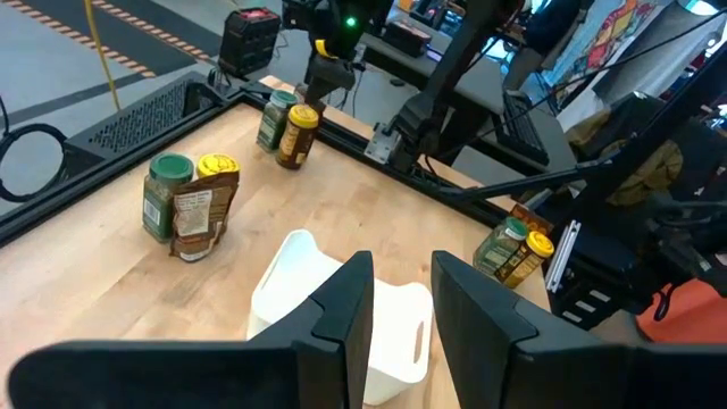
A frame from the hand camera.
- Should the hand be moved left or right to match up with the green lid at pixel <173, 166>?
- Left, judging by the image.
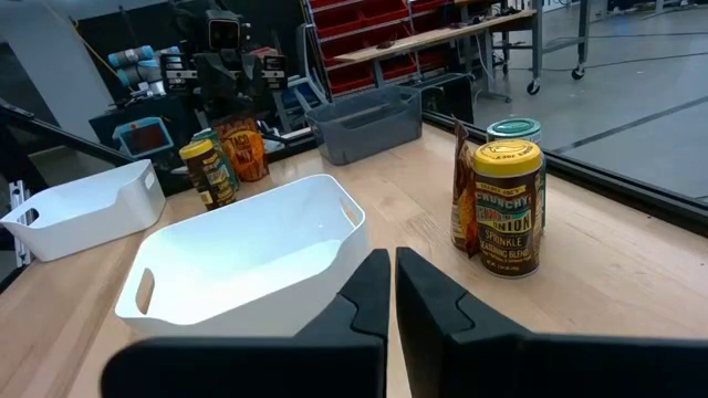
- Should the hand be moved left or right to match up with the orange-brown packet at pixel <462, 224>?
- Right, judging by the image.
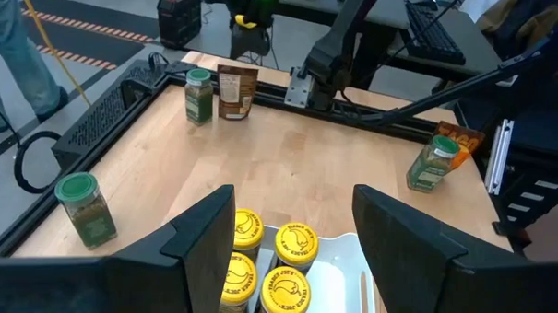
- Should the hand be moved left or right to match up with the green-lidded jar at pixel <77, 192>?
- Left, judging by the image.
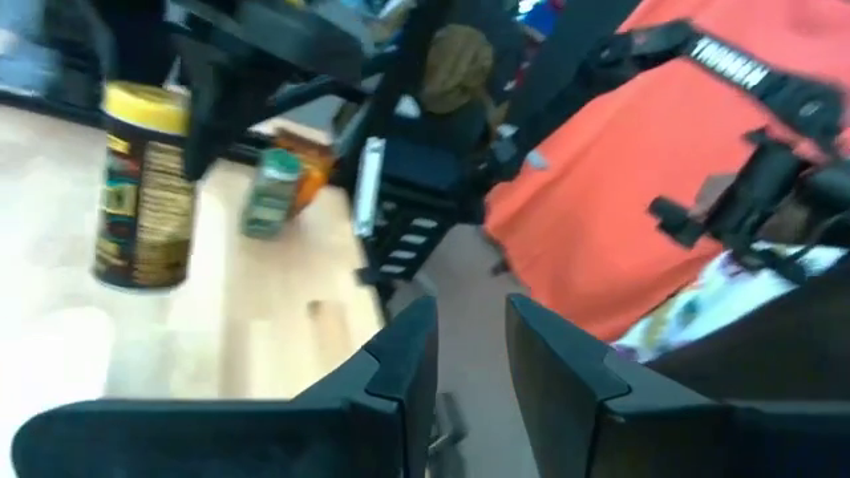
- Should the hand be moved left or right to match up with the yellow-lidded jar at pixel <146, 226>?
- Left, judging by the image.
